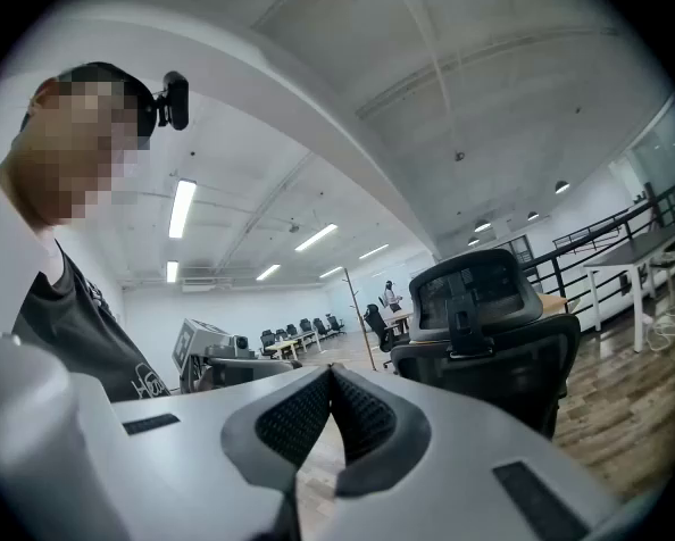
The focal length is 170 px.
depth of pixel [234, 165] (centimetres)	204.4
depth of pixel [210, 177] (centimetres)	203.8
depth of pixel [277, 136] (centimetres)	189.3
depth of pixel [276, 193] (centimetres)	278.6
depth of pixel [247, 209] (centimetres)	298.8
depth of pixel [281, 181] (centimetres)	263.3
